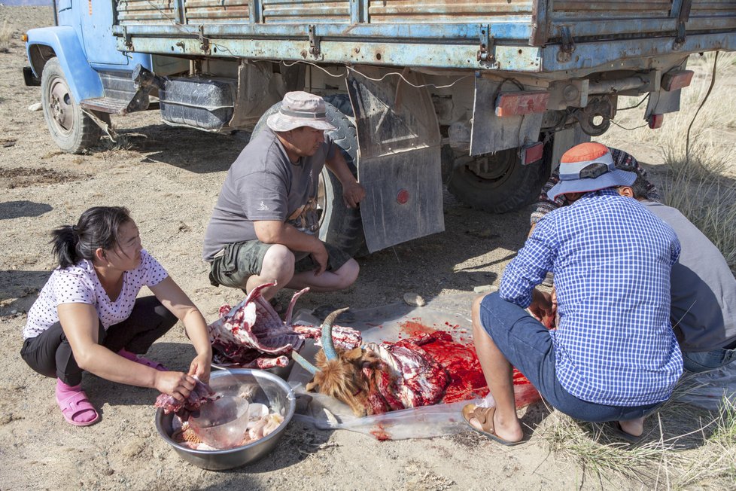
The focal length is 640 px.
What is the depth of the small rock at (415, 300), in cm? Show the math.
Edges: (402, 298), (425, 300)
Real size ≈ 14.1 cm
Apparent size = sqrt((425 - 402)^2 + (300 - 298)^2) = 23 px
Depth = focal length * real size / apparent size = 640 * 14.1 / 23 = 392.3 cm
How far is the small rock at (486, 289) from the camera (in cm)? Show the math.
Edges: (473, 290), (496, 287)
Real size ≈ 16.2 cm
Apparent size = sqrt((496 - 473)^2 + (290 - 287)^2) = 23 px
Depth = focal length * real size / apparent size = 640 * 16.2 / 23 = 450.8 cm
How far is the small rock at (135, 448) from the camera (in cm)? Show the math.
Edges: (123, 455), (144, 440)
Real size ≈ 11.1 cm
Apparent size = sqrt((144 - 123)^2 + (455 - 440)^2) = 26 px
Depth = focal length * real size / apparent size = 640 * 11.1 / 26 = 273.2 cm
